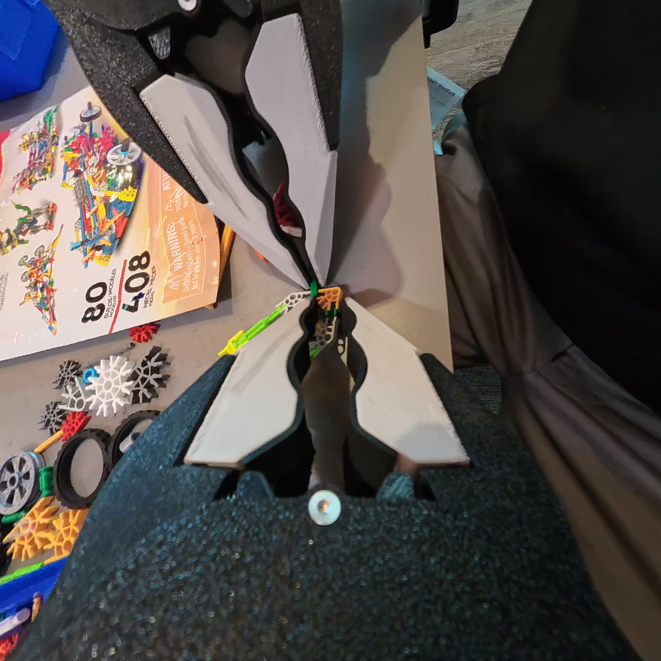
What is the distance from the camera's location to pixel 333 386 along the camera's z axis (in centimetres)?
14.6

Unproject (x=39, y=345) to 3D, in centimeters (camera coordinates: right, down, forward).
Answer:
(-20.8, 1.1, 19.9)

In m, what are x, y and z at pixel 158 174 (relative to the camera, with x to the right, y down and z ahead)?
(-0.123, -0.112, 0.199)

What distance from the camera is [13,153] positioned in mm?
269

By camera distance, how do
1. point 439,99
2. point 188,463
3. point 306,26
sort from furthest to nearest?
point 439,99 > point 306,26 > point 188,463

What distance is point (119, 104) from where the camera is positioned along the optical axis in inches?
3.98

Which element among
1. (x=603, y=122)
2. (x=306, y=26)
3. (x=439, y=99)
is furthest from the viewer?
(x=439, y=99)

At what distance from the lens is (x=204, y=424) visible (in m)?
0.071

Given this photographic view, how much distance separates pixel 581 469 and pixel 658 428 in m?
0.052

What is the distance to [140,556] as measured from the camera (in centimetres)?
4.5

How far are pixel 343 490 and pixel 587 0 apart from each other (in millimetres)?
248

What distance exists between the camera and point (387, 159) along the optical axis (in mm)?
167

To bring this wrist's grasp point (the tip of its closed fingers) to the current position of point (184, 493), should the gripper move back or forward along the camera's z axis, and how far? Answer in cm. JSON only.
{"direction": "back", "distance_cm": 9.4}

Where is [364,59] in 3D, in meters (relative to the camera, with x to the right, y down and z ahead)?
(0.023, -0.182, 0.186)

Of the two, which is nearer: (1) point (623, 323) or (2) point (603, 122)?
(2) point (603, 122)

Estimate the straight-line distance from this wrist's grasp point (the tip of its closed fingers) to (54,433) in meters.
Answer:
0.203

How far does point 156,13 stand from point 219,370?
0.114 meters

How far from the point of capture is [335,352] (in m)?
0.149

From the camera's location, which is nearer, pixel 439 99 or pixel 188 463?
pixel 188 463

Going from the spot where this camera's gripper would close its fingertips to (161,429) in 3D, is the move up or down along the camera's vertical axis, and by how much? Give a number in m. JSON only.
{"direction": "down", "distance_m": 0.040}

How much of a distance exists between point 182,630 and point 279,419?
0.039 metres

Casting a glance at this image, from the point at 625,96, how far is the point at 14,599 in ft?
0.964

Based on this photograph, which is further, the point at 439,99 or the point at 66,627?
the point at 439,99

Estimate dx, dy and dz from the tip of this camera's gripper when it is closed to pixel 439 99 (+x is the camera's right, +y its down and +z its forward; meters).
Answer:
(0.196, -0.398, 0.346)

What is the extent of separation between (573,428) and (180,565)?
23.5 centimetres

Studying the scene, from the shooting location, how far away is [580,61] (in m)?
0.125

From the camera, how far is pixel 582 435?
18.3cm
